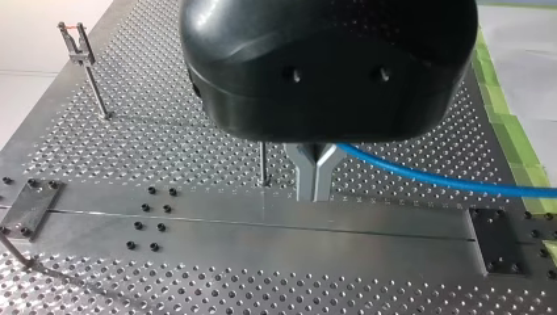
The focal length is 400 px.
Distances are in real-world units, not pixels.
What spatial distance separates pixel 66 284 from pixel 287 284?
0.26m

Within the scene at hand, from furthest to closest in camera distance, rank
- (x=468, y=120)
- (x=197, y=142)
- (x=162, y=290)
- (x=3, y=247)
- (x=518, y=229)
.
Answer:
(x=468, y=120) > (x=197, y=142) > (x=518, y=229) > (x=3, y=247) > (x=162, y=290)

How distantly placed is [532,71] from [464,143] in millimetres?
306

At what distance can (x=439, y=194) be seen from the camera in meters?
0.58

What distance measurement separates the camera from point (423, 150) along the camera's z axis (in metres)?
0.64

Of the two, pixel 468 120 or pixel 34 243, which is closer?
pixel 34 243

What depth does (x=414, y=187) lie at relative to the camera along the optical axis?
0.59 m

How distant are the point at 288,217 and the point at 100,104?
0.37 m

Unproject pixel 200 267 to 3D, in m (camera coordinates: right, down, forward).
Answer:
(-0.103, 0.121, 0.496)

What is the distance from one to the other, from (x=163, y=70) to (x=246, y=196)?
353 mm

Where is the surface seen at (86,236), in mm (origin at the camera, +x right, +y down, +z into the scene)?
(-257, 87, 522)

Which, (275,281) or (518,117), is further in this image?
(518,117)

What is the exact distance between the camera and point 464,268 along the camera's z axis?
50.2 centimetres

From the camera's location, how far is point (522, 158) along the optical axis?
0.65 metres

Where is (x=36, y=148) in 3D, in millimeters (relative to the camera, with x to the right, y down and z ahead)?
(-386, -33, 626)

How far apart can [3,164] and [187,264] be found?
345mm

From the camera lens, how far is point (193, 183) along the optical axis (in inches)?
23.12

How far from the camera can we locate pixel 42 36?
62.79 inches

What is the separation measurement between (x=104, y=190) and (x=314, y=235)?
307 millimetres

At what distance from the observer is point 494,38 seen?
884mm

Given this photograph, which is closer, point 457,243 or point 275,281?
point 275,281

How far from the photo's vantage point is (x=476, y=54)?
83.3 centimetres

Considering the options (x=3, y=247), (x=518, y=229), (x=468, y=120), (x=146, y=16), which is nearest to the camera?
(x=3, y=247)
